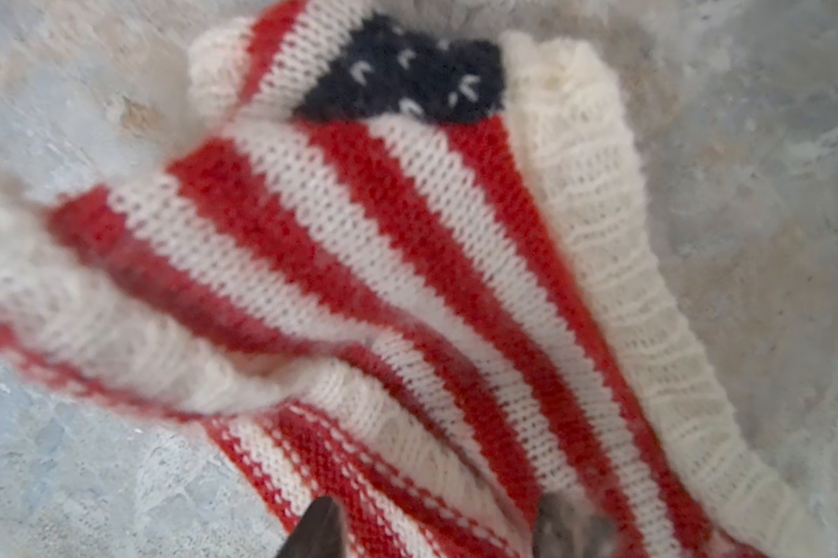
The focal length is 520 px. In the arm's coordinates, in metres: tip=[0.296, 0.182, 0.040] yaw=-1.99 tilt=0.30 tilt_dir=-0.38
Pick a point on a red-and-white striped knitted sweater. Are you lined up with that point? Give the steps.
Red-and-white striped knitted sweater: pixel (375, 292)
Going straight down, the gripper lands at: (422, 481)
Gap right in the picture ~ -0.008 m
Gap up in the picture ~ 0.042 m
Picture right, in the arm's axes = (cos(yaw), sin(yaw)) = (cos(-1.99), sin(-1.99)) = (-0.407, -0.913)
Picture up, in the arm's axes = (-sin(yaw), cos(yaw)) = (0.913, -0.407)
Move = gap right * picture right + gap up * picture up = -0.008 * (-0.407, -0.913) + 0.042 * (0.913, -0.407) = (0.042, -0.010) m
New position = tip + move = (0.296, 0.182) + (0.042, -0.010) = (0.338, 0.172) m
Length of the move = sqrt(0.042**2 + (-0.010)**2) = 0.043 m
Lined up (within 0.02 m)? 0.043 >= 0.02, so no
